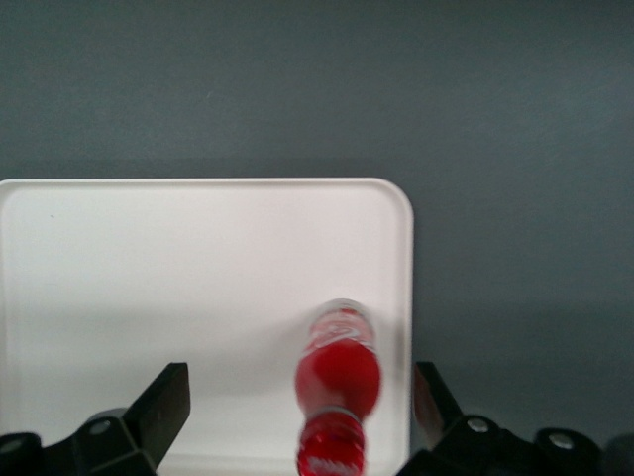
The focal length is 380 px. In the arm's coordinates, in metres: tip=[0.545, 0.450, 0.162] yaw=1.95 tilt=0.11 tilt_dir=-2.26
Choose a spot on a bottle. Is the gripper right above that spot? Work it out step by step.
Bottle: pixel (338, 376)
Going straight down, the gripper lands at: (322, 292)
Offset right in the image ≈ 0.015 m
Offset up in the image ≈ -0.021 m
Image right, in the arm's axes = (cos(yaw), sin(yaw)) = (cos(1.95), sin(1.95)) = (-0.370, 0.929)
Image up, in the arm's axes = (-sin(yaw), cos(yaw)) = (-0.929, -0.370)
Move = offset right × image right + offset up × image up = 0.015 × (-0.370, 0.929) + (-0.021) × (-0.929, -0.370) = (0.014, 0.022) m
Goal = tip + move = (0.545, 0.450) + (0.014, 0.022) = (0.559, 0.472) m
Length of the move = √(0.014² + 0.022²) = 0.026 m
Lined up (within 0.02 m)? 0.026 ≥ 0.02, so no
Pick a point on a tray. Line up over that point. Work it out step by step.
Tray: pixel (131, 277)
Going straight down, the gripper lands at: (322, 292)
Offset right in the image ≈ -0.173 m
Offset up in the image ≈ 0.015 m
Image right, in the arm's axes = (cos(yaw), sin(yaw)) = (cos(1.95), sin(1.95)) = (-0.370, 0.929)
Image up, in the arm's axes = (-sin(yaw), cos(yaw)) = (-0.929, -0.370)
Move = offset right × image right + offset up × image up = -0.173 × (-0.370, 0.929) + 0.015 × (-0.929, -0.370) = (0.050, -0.166) m
Goal = tip + move = (0.545, 0.450) + (0.050, -0.166) = (0.595, 0.284) m
Length of the move = √(0.050² + (-0.166)²) = 0.173 m
Lined up before moving (within 0.02 m)? 0.173 ≥ 0.02, so no
